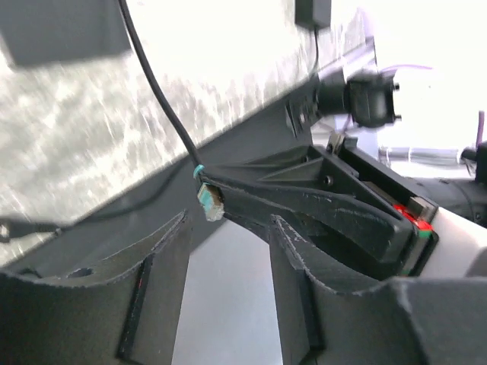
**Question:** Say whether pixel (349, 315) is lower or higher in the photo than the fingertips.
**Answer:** Lower.

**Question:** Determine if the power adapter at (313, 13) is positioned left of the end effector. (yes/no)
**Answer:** No.

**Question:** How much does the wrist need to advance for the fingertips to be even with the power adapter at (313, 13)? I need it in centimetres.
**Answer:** About 43.0 cm.

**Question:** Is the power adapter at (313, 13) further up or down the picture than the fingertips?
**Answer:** Up.

